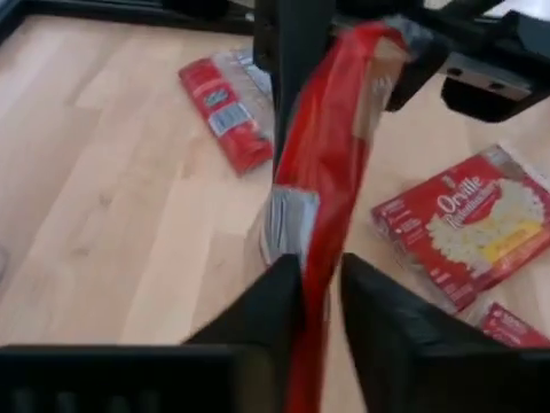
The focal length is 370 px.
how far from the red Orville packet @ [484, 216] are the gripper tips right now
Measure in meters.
0.254 meters.
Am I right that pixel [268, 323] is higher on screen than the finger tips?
No.
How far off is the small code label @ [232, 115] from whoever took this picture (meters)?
0.360 meters.
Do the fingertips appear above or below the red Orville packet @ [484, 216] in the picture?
Below.
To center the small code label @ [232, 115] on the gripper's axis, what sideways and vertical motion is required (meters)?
0.062 meters to the left, 0.019 meters up.
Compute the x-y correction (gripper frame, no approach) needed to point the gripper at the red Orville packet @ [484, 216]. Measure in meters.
0.156 meters to the right, 0.055 meters down.
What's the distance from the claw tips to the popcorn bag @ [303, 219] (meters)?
0.021 meters.
